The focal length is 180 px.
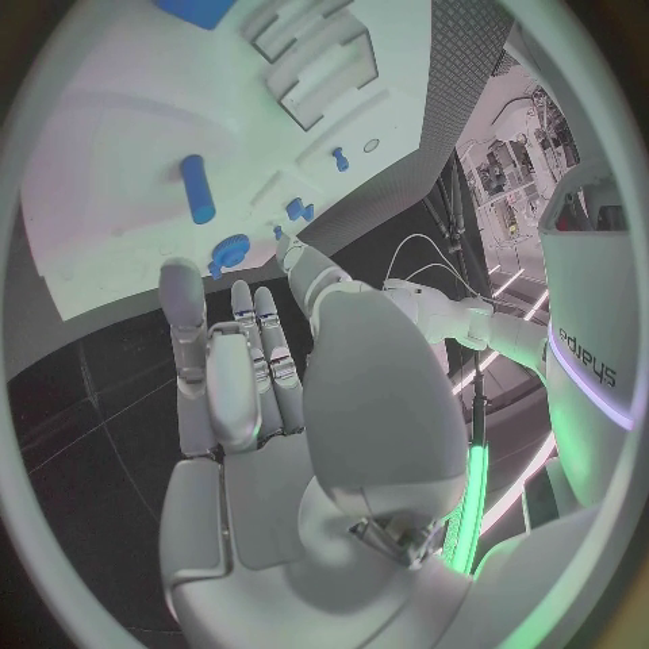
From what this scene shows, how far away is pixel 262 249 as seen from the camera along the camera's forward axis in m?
0.345

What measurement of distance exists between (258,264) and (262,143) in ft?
0.994

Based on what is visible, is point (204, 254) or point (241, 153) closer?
point (241, 153)

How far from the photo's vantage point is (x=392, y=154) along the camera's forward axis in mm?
224

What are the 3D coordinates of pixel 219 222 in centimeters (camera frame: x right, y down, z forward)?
(-12.0, -9.9, 19.1)

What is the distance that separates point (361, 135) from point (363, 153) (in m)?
0.038

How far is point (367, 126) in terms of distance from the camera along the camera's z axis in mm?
148

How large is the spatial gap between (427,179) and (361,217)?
209 millimetres

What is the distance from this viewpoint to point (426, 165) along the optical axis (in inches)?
11.76

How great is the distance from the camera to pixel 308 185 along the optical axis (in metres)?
0.217

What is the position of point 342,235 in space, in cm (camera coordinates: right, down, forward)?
(8.2, -23.6, 58.1)

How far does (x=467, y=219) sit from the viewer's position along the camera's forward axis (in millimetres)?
986

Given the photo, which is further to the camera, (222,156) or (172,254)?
(172,254)

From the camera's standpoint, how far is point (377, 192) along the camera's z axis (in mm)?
357

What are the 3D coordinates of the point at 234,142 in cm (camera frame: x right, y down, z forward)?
(-6.6, -11.5, 10.8)

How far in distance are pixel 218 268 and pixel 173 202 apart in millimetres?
154

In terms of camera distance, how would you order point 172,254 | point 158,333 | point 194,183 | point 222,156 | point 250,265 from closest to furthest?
1. point 194,183
2. point 222,156
3. point 172,254
4. point 250,265
5. point 158,333

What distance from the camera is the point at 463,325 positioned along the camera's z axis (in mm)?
400

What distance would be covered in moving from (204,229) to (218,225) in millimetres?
18

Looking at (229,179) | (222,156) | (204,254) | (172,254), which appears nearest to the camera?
(222,156)

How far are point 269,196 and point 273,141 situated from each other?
76mm

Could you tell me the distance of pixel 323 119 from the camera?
0.124 m
